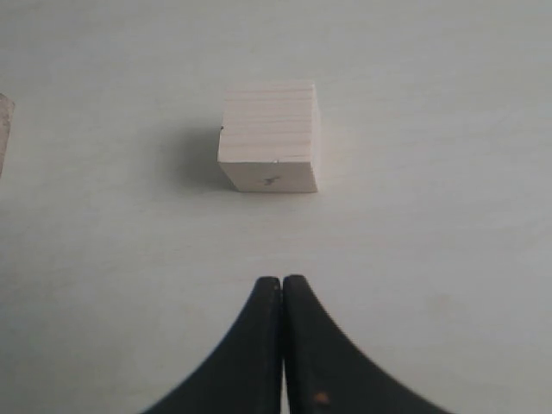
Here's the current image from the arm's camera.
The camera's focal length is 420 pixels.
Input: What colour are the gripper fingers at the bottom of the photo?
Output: Black
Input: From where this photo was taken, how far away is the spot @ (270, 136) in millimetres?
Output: 225 mm
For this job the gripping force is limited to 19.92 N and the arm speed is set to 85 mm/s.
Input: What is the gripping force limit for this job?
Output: 19.92 N
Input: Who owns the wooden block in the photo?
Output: Can't tell from the photo
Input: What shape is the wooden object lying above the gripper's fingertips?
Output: It is a block shaped like a cube.
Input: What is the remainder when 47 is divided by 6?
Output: 5
